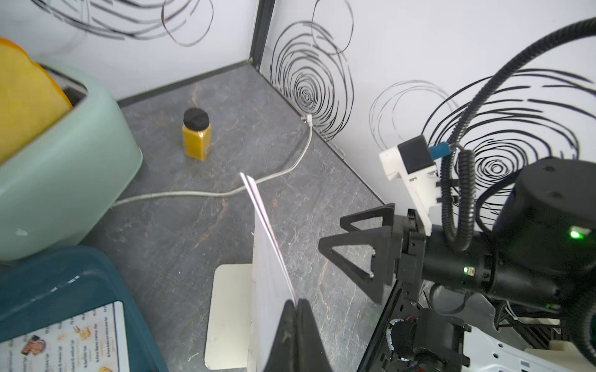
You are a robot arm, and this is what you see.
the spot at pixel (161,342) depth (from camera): 0.318 m
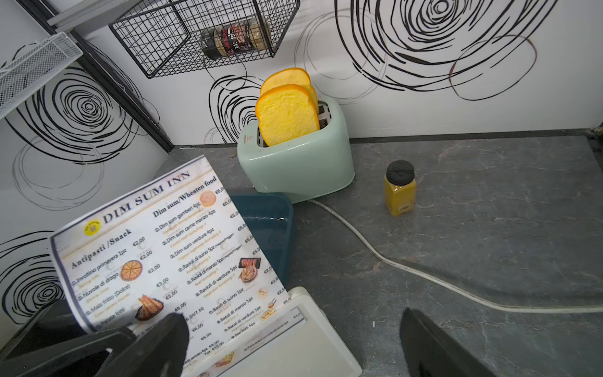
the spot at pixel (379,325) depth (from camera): 0.368 m
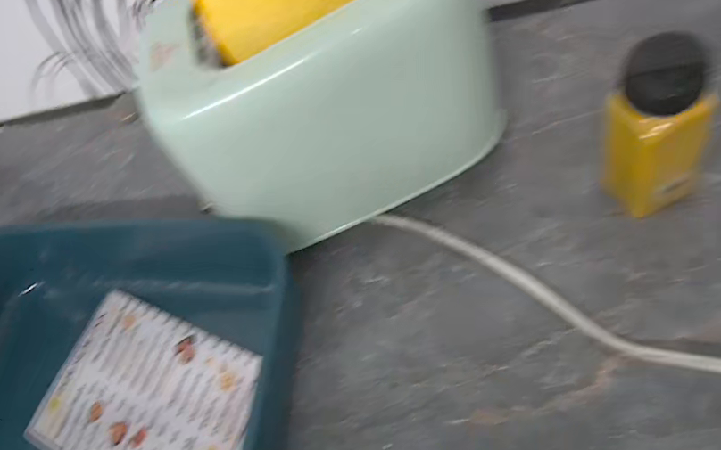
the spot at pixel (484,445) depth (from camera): 0.374 m
